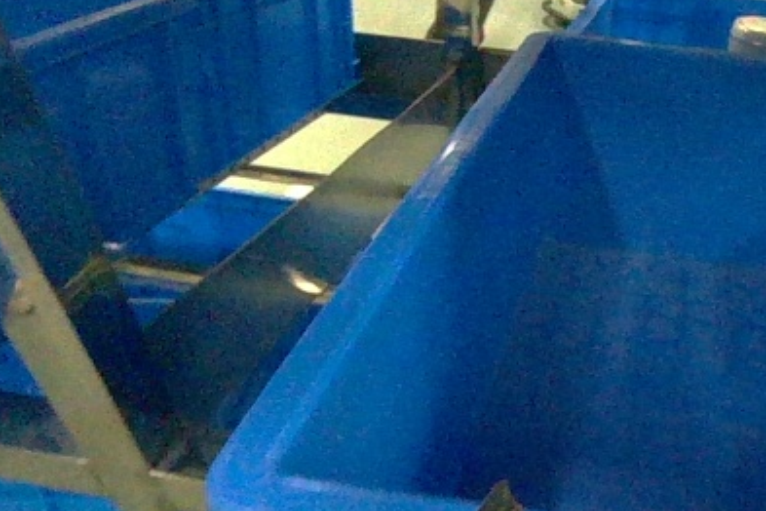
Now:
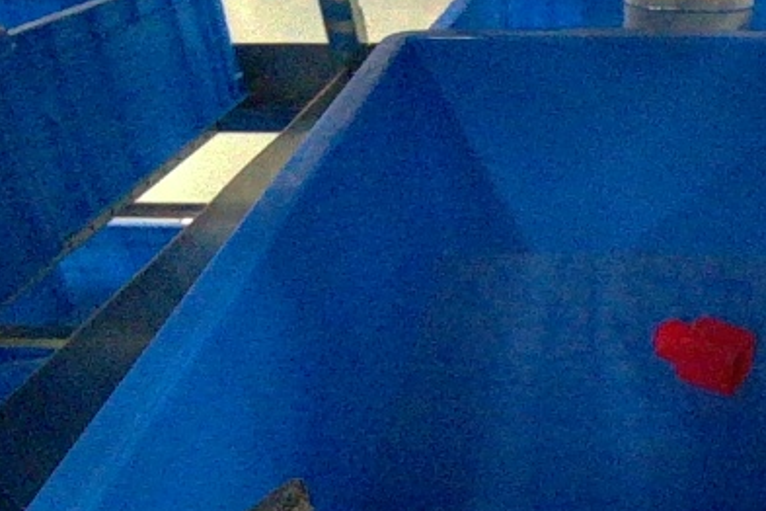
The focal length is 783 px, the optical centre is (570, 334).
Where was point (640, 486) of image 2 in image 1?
[721, 461]
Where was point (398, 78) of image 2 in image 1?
[542, 77]
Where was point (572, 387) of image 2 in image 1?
[661, 369]
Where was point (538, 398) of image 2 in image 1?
[630, 375]
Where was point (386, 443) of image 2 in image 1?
[491, 394]
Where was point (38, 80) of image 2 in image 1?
[204, 39]
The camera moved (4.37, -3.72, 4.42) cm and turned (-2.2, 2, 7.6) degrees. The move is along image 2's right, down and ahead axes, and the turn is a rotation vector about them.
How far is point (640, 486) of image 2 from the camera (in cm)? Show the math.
In image 1: (721, 461)
Lens distortion: small
Corrected for the turn = (721, 461) rotated by (2.2, -2, -7.6) degrees = (706, 411)
Shift in y = 411 - 486 = -75 px
Pixels from centre = 411 - 334 = 77 px
Depth = (focal length · move down - pixels from centre · move ahead) / shift = (783 · (-3.72) - 77 · 4.42) / (-75) = (-2912.76 - 340.34) / (-75) = -3253.1 / (-75) = 43.4 cm
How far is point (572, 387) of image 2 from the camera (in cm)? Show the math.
In image 1: (661, 369)
Lens distortion: small
Corrected for the turn = (661, 369) rotated by (2.2, -2, -7.6) degrees = (635, 328)
Shift in x = 635 - 572 = 63 px
Pixels from centre = 635 - 570 = 65 px
Depth = (focal length · move right - pixels from centre · move ahead) / shift = (783 · 4.37 - 65 · 4.42) / 63 = (3421.71 - 287.3) / 63 = 3134.41 / 63 = 49.8 cm
